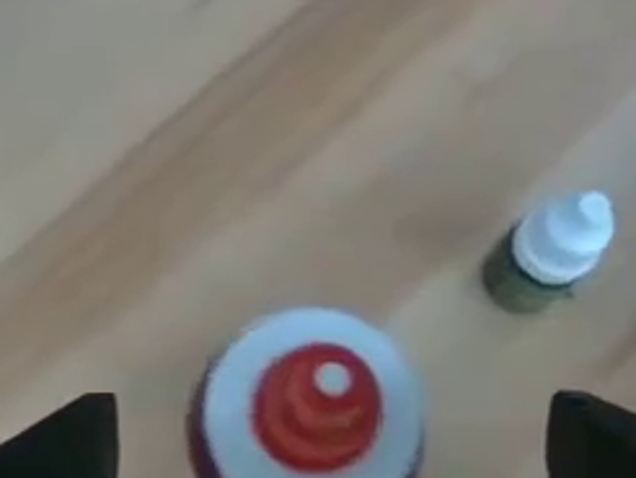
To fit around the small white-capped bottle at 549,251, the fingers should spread 1.7cm.
